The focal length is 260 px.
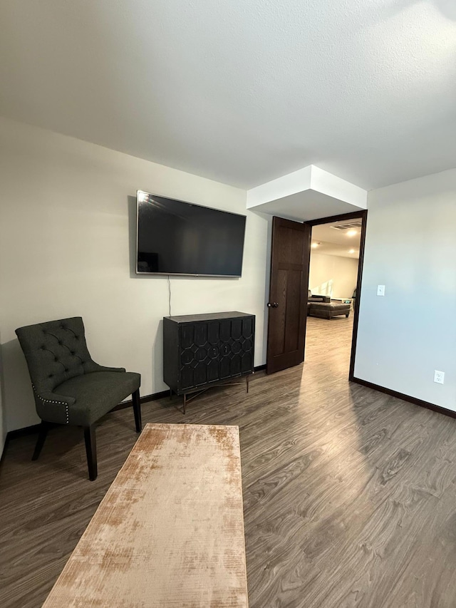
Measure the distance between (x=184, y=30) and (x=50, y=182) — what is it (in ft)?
5.10

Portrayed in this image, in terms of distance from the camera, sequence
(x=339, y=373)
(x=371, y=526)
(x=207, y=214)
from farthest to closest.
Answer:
1. (x=339, y=373)
2. (x=207, y=214)
3. (x=371, y=526)

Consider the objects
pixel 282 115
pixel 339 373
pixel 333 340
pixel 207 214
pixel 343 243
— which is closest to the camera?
pixel 282 115

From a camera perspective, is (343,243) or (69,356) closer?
(69,356)

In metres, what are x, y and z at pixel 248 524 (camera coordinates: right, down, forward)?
(0.11, 1.19, 1.38)

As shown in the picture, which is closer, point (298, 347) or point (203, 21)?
point (203, 21)

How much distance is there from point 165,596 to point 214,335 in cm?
202

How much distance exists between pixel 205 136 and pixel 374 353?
9.77 ft

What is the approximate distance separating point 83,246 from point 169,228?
2.60 feet

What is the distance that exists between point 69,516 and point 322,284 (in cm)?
981

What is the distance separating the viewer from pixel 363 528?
1378mm

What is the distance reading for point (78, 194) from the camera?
2.20 meters

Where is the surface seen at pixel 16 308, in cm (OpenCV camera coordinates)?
(-166, 4, 200)

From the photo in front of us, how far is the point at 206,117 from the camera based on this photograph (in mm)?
1798

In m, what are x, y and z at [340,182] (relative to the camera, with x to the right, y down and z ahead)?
(1.23, -1.31, 2.78)

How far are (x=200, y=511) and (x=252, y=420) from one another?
4.97 feet

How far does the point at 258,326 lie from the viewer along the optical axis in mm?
3609

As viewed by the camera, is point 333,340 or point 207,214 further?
point 333,340

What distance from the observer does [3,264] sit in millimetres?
1937

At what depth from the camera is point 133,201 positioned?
2.45 metres

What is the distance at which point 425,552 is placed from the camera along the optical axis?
127 centimetres

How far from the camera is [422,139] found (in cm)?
198

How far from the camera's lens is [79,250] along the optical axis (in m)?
2.23
